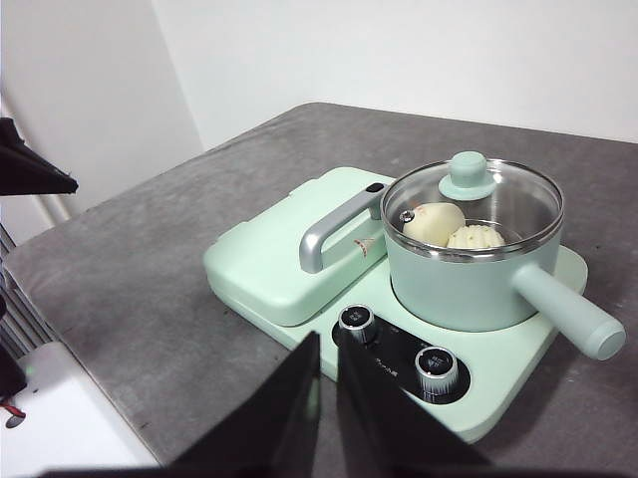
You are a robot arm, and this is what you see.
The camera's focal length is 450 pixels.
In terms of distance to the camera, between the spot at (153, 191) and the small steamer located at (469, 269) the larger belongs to the spot at (153, 191).
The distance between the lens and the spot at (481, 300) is 37.1 centimetres.
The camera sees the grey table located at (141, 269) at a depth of 68.2 centimetres.
